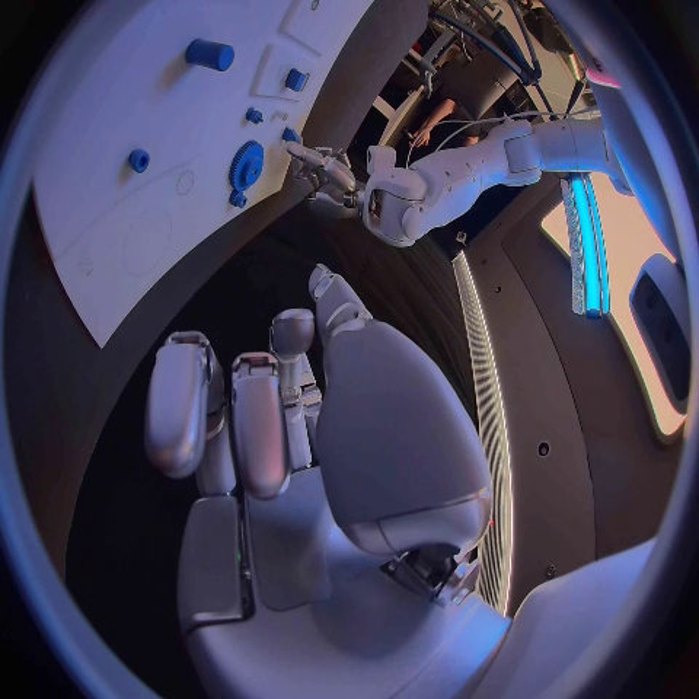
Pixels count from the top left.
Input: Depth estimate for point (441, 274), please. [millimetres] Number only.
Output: 1964
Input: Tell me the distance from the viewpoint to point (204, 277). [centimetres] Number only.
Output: 28.5
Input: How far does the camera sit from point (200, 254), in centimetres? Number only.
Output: 23.7
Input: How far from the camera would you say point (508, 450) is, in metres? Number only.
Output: 0.949
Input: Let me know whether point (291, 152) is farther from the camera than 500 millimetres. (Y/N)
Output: N
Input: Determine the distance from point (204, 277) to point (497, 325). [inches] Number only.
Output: 80.8
